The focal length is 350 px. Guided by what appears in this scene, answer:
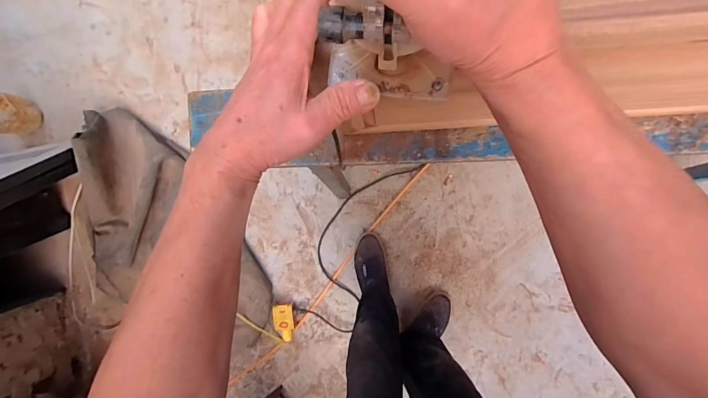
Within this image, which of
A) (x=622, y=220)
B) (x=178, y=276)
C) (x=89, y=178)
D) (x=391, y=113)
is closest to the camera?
(x=622, y=220)

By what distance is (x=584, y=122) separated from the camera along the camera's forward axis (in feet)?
0.551

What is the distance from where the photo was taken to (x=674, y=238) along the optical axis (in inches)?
6.56

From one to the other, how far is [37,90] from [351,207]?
1131 millimetres

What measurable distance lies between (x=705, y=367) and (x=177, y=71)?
1.335 meters

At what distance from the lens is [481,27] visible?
0.504 ft

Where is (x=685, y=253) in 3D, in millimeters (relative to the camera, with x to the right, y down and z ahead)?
(156, 26, 166)

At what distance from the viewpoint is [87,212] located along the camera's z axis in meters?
1.128

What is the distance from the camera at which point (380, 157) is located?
61.8 centimetres

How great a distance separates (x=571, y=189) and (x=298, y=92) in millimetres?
175

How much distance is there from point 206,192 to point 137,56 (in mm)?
1197

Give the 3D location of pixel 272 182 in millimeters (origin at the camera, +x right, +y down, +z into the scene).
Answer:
(-263, -52, 1138)

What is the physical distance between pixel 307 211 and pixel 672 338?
40.19 inches

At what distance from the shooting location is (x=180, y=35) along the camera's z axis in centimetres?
114.6

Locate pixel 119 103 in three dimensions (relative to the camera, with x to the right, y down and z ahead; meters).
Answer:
(-0.787, -0.322, 1.177)

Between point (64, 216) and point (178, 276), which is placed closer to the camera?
point (178, 276)

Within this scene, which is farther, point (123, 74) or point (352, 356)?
point (123, 74)

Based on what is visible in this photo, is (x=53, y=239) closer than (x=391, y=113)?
No

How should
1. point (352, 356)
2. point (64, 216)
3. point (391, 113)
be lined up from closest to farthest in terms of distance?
point (391, 113), point (352, 356), point (64, 216)

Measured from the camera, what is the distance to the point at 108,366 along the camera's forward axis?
0.223m

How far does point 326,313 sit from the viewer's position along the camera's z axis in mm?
1150

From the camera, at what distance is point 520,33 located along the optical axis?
159 mm

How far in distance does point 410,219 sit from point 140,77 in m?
1.014
